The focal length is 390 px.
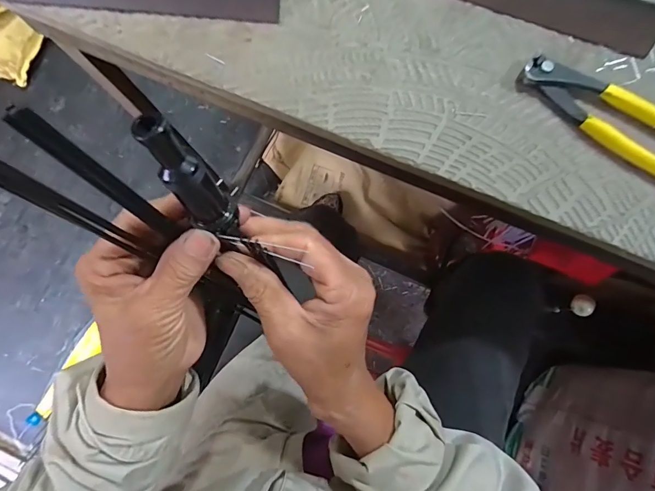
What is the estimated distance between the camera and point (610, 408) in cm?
75.3

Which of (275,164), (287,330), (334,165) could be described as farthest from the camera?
(275,164)

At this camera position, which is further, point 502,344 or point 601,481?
point 601,481

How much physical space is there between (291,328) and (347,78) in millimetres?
213

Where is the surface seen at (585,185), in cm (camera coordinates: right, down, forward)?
(19.9, -4.6, 29.2)

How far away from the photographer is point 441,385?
424 mm

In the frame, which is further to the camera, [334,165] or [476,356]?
[334,165]

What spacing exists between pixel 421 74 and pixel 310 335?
23.3 centimetres

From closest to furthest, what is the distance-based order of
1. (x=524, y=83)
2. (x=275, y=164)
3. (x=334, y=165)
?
(x=524, y=83) → (x=334, y=165) → (x=275, y=164)

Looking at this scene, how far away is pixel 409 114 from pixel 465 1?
0.118 meters

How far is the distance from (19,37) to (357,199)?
1147 mm

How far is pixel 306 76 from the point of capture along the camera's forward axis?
0.314 meters

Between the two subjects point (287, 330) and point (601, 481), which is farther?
point (601, 481)

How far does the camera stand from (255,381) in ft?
1.395

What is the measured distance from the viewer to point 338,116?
306 mm

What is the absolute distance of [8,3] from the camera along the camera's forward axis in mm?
336

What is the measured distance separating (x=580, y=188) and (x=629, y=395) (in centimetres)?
67.4

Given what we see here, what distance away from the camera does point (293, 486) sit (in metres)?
0.280

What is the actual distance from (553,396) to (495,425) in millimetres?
642

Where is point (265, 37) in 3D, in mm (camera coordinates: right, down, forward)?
(-52, -174, 323)

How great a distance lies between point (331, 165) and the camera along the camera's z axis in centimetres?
100.0

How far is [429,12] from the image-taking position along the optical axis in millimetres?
325

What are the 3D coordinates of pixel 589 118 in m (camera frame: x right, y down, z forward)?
(0.201, -0.097, 0.290)
